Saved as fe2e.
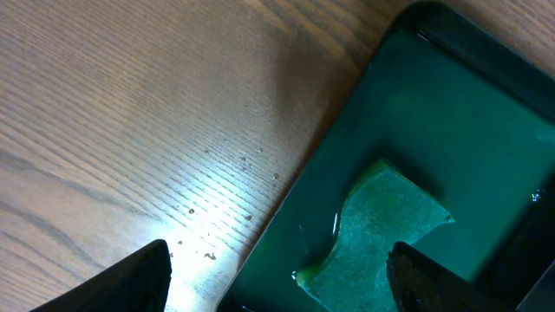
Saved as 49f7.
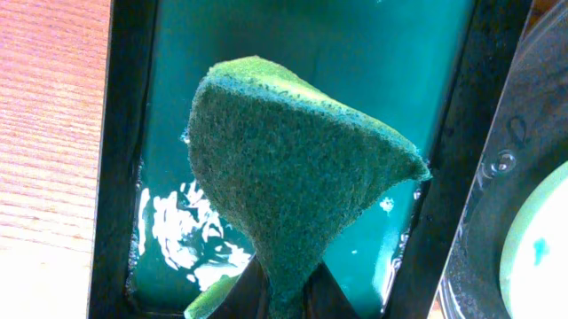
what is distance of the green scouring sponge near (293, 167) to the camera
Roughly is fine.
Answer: Approximately 0.07 metres
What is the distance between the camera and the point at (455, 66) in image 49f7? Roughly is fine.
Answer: Approximately 0.18 metres
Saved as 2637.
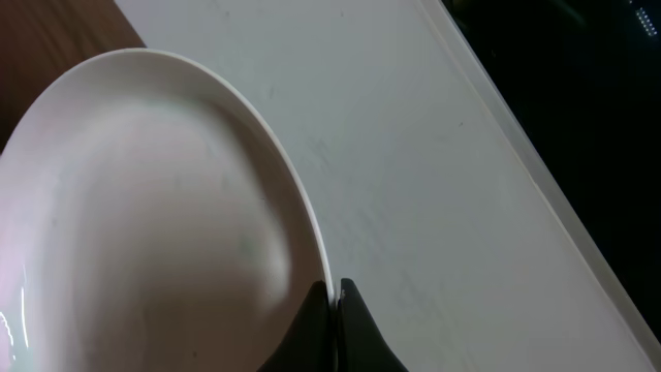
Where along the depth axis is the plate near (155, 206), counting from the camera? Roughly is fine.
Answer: Approximately 0.14 metres
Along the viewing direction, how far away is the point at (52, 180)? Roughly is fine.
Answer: Approximately 0.15 metres
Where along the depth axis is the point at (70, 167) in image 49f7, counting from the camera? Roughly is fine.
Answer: Approximately 0.17 metres
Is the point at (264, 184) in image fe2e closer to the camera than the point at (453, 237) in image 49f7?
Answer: No
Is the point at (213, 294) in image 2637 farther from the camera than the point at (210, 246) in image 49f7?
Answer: No
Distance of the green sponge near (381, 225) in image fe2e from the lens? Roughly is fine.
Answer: Approximately 0.20 metres
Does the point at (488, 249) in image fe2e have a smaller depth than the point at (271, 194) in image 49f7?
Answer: No
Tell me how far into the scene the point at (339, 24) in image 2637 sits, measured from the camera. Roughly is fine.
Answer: Approximately 0.41 metres
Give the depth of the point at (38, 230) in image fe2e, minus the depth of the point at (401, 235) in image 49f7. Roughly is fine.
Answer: 0.04 metres
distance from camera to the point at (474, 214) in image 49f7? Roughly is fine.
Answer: Approximately 0.20 metres
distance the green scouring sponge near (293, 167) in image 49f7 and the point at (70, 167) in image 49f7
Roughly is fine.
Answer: Approximately 0.16 metres
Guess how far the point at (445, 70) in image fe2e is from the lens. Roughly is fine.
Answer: Approximately 0.21 metres
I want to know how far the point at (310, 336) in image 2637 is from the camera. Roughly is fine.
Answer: Approximately 0.06 metres
